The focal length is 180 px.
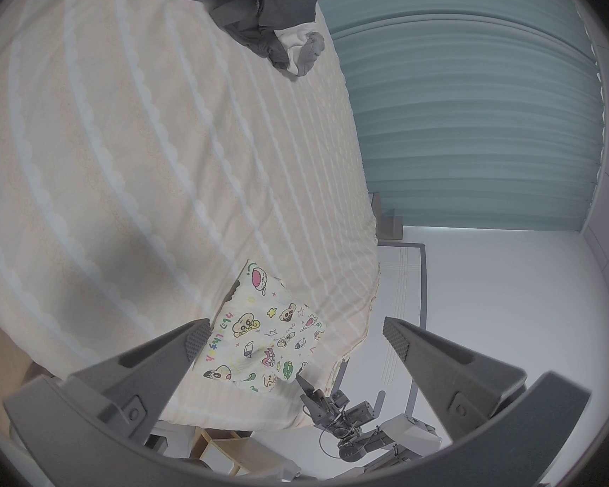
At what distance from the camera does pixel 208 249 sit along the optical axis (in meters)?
0.248

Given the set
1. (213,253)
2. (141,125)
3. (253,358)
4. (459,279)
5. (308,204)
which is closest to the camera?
(141,125)

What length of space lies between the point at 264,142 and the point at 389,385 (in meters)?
1.226

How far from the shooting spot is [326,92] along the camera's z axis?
1.978ft

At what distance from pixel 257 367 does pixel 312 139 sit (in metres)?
0.597

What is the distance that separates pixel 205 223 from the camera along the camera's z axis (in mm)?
240

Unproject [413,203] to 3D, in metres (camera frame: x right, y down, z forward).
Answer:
(1.066, -0.374, 1.607)

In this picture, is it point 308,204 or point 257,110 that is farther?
point 308,204

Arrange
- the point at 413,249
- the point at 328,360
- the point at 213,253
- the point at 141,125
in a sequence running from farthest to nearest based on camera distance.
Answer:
the point at 413,249 → the point at 328,360 → the point at 213,253 → the point at 141,125

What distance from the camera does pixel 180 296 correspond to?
0.687ft

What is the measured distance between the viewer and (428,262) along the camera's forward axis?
1338 millimetres

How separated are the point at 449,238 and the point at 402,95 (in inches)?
50.26

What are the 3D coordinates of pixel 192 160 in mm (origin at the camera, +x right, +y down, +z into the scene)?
(-153, -113, 209)

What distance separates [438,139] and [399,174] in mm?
443

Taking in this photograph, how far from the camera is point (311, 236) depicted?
530mm

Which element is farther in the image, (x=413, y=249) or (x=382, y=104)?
(x=413, y=249)

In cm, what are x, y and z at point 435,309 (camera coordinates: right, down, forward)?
(88.1, 45.3, 104.9)

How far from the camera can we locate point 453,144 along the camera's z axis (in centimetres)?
104.1

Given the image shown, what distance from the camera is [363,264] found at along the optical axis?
38.05 inches

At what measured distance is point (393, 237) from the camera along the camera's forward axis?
1.602 meters

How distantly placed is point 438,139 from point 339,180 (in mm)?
1071

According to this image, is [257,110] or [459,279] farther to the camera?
[459,279]

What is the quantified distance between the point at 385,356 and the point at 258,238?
1067mm
